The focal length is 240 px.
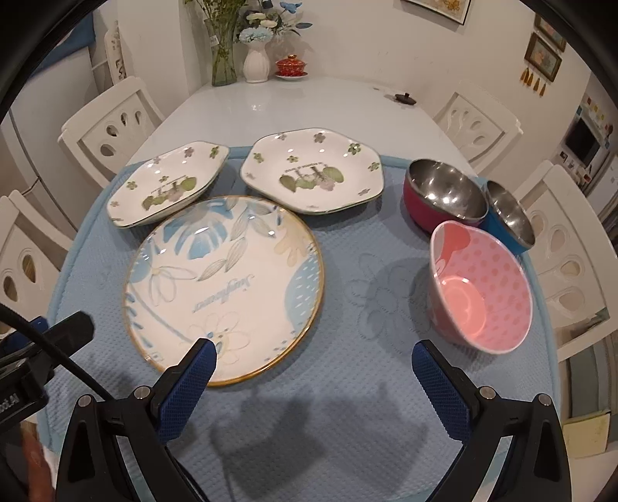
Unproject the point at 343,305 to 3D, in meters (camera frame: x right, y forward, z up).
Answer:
(0.031, 0.224, -0.030)

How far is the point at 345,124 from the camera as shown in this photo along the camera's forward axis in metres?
0.43

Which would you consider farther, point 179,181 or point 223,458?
point 179,181

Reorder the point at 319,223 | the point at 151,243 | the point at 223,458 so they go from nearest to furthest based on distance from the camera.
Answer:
1. the point at 223,458
2. the point at 151,243
3. the point at 319,223

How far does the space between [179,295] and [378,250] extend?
0.22 metres

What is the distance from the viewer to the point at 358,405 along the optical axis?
0.18 meters

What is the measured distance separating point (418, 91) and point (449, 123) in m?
0.24

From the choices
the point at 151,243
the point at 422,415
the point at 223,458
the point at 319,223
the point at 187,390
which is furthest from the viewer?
the point at 319,223

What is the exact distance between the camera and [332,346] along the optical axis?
0.671ft

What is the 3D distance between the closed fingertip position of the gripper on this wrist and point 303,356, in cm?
7.7

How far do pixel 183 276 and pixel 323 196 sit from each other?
0.627 feet

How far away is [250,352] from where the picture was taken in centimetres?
18.5

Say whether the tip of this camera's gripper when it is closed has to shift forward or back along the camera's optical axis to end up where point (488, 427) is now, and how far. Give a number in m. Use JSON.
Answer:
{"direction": "back", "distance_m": 0.084}

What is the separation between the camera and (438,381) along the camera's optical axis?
8.0 centimetres

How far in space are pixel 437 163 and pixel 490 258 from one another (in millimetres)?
149

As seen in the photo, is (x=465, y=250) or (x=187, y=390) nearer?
(x=187, y=390)

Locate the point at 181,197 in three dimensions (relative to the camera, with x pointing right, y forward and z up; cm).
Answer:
(-16.8, 26.6, 9.9)

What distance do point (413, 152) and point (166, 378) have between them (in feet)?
1.67

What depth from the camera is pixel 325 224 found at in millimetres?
271

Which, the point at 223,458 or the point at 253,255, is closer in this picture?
the point at 223,458

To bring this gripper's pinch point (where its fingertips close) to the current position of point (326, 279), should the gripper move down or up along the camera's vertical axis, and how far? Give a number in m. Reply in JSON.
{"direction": "up", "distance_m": 0.031}

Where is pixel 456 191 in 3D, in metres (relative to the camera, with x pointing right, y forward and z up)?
(0.198, 0.268, 0.112)

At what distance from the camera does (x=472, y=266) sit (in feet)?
0.76

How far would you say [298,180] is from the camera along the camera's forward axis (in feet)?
0.99

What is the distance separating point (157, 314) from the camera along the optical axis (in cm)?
19.4

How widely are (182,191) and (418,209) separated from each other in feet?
0.98

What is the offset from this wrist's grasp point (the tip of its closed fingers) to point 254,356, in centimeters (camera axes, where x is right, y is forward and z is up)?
(-4.7, 5.1, -3.0)
